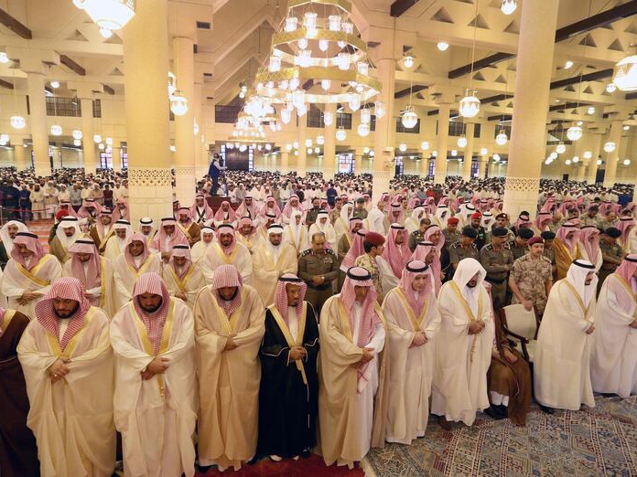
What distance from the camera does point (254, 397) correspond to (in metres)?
3.06

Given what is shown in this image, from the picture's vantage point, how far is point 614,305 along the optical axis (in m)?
4.03

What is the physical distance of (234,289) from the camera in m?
3.07

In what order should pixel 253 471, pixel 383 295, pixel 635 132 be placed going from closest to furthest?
pixel 253 471 → pixel 383 295 → pixel 635 132

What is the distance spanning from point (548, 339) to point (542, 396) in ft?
1.79

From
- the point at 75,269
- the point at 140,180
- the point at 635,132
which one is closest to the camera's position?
the point at 75,269

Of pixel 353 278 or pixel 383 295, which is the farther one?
pixel 383 295

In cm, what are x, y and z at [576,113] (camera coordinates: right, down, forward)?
(1653, -802, 2632)

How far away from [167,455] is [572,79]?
20.3m

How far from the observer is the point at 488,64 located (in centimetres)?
1597

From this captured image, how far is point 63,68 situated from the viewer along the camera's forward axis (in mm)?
18222

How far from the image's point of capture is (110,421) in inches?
109

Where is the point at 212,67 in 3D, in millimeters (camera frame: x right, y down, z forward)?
(-4393, -7123, 16989)

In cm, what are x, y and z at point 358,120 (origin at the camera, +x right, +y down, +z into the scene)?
(278, -831, 2873)

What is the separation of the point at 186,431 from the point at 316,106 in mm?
26284

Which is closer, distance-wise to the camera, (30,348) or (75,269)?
(30,348)

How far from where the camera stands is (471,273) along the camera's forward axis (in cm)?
350

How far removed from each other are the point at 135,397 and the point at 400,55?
12.0 m

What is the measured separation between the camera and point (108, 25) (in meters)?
3.22

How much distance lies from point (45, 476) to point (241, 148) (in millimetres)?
35826

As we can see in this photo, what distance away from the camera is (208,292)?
3.08 m

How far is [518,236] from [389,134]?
7.65m

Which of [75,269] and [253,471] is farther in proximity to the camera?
[75,269]
